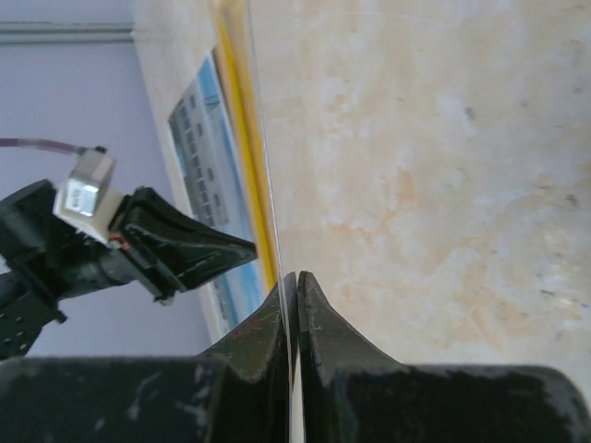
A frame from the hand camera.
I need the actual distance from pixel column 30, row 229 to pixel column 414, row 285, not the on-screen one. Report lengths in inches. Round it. 13
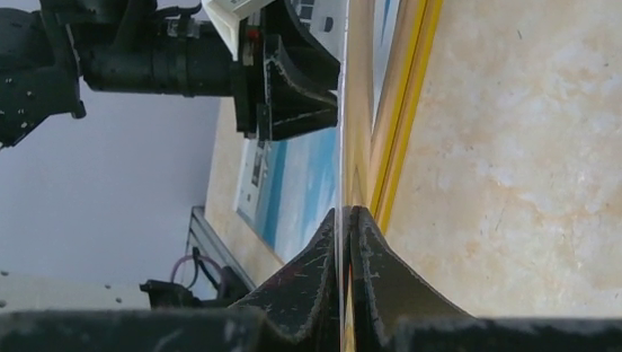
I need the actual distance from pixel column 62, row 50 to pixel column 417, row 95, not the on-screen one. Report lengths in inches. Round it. 10
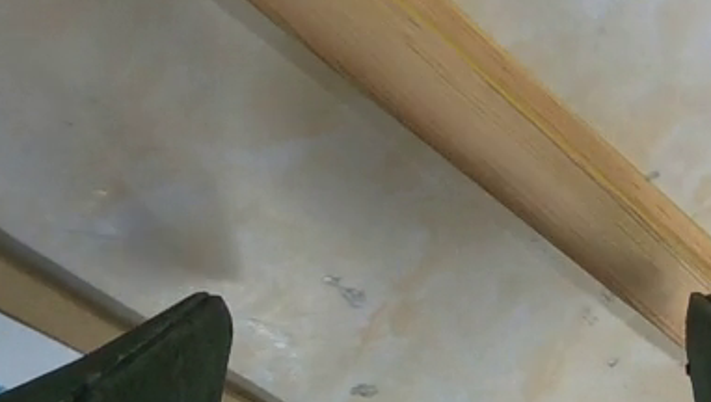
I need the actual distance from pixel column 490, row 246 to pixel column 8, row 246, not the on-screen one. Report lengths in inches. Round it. 4
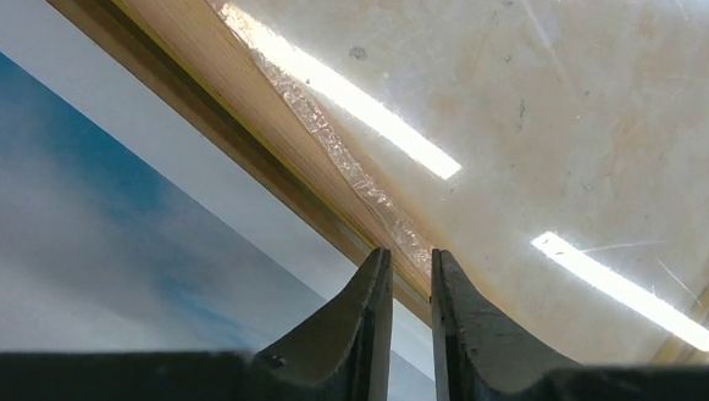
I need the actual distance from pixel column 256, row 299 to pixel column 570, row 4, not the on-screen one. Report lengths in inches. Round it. 6
